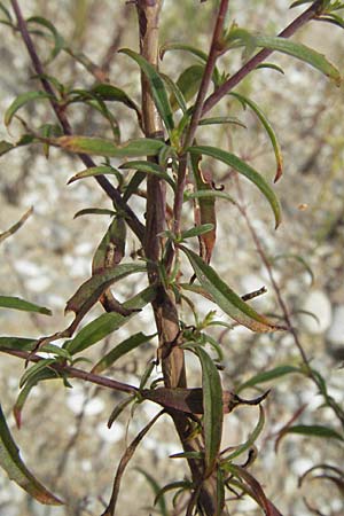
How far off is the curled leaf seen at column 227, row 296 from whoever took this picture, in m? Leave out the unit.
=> 0.358
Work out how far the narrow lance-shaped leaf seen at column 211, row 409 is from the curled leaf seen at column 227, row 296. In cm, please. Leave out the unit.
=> 3.8
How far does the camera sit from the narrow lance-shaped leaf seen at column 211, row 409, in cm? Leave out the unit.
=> 36.6
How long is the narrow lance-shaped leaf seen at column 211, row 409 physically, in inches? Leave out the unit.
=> 1.6
